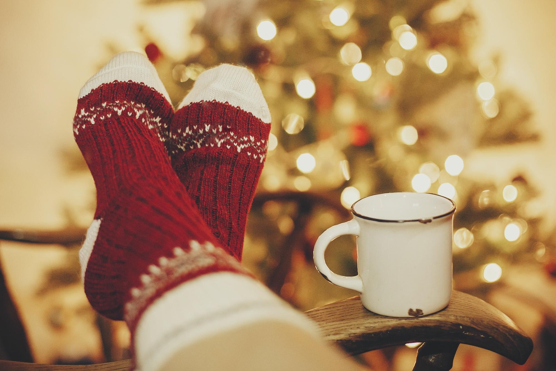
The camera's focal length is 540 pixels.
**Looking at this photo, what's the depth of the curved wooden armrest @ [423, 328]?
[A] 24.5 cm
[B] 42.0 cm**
B

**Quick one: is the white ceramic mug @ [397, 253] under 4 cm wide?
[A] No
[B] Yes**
A

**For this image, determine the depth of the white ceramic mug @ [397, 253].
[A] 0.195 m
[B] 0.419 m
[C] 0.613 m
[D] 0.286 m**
B

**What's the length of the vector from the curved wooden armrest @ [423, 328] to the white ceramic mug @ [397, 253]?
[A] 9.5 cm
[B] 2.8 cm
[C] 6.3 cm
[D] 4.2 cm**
C

